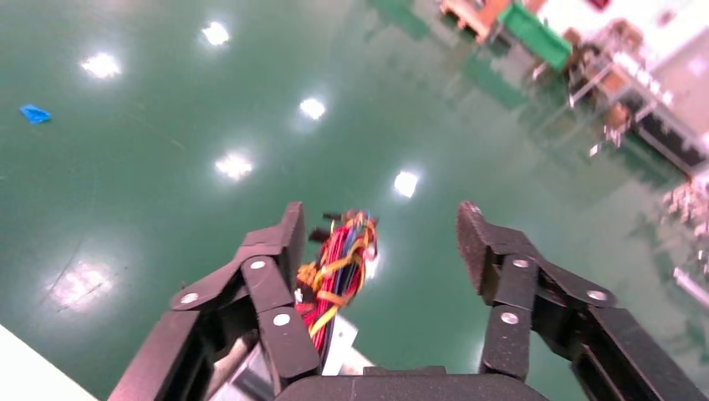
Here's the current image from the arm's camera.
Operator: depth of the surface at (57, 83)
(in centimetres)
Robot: 142.3 cm.
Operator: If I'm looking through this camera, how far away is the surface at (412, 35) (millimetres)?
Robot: 4211 mm.
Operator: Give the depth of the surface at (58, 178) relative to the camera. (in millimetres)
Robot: 1219 mm.
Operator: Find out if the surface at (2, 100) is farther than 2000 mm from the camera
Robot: No.
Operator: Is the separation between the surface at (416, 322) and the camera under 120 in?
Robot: Yes.
